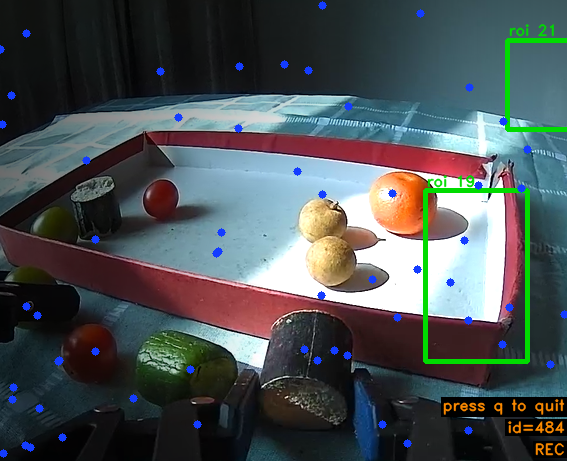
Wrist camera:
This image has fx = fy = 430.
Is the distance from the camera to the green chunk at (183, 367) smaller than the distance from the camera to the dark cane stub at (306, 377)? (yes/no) no
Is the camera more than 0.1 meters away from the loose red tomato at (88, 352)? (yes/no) yes
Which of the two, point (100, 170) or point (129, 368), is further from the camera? It's point (100, 170).
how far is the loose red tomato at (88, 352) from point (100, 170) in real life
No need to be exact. 0.23 meters
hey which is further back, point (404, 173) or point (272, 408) Point (404, 173), I'd say.
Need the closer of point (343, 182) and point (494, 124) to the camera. Should be point (343, 182).
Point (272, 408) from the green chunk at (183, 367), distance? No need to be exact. 0.04 meters or so.
